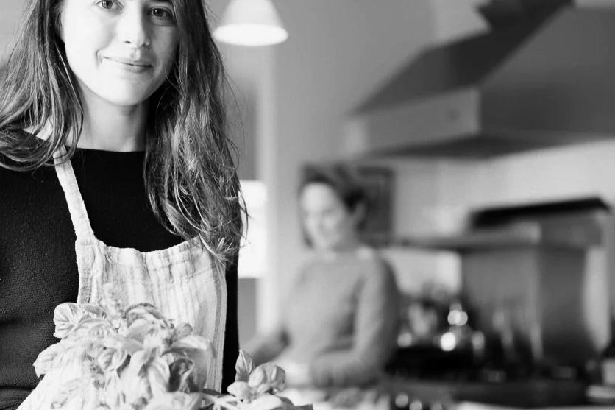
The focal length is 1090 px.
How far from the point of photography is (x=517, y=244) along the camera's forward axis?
15.1 ft

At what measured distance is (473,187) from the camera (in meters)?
5.45

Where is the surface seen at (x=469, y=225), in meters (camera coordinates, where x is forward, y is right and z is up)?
(5.28, 0.78, -0.10)

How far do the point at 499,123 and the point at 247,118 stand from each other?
178 inches

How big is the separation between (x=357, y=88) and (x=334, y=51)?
226mm

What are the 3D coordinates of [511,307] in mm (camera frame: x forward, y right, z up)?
(4853, 907, -455)

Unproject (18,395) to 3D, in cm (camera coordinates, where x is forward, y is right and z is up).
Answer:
(118, -31, -21)

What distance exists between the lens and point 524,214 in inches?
194

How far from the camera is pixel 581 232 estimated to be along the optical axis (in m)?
4.46

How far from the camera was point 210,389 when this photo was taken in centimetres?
100

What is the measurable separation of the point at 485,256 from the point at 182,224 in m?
3.89

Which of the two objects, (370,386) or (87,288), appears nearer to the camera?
(87,288)

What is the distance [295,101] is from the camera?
17.7ft

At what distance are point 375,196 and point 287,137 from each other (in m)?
0.59

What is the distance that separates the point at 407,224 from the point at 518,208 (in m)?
0.91

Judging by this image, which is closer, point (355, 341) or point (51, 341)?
point (51, 341)

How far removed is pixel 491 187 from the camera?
5.32 m

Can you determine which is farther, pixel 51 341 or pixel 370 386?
pixel 370 386

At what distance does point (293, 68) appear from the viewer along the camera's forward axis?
5420 millimetres

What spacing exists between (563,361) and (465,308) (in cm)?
68

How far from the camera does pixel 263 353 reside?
4111mm

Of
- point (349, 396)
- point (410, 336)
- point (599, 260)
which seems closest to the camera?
point (349, 396)

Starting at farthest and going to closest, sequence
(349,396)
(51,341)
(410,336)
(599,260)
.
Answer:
(410,336) → (599,260) → (349,396) → (51,341)
